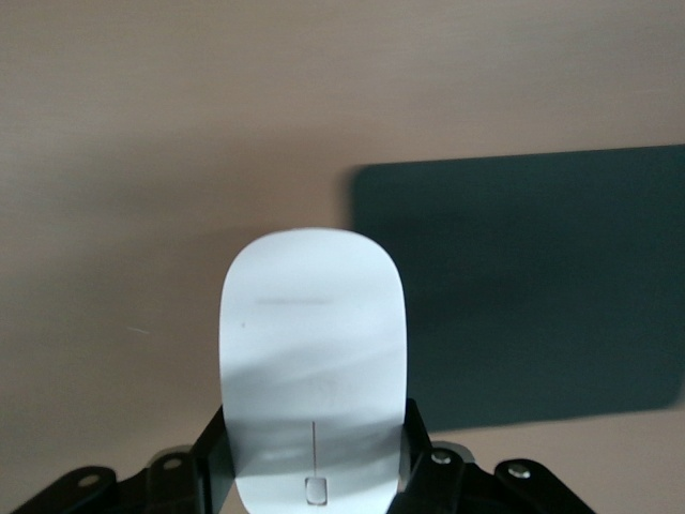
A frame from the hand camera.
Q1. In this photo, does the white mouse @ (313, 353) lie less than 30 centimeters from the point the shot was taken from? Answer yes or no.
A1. yes

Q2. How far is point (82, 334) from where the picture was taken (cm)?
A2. ~21 centimeters

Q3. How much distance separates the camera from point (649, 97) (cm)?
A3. ~19 centimeters

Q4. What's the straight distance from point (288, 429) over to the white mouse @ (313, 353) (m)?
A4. ~0.03 meters

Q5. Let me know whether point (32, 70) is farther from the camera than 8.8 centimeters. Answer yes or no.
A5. yes

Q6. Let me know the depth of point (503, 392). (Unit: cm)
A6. ~25 centimeters

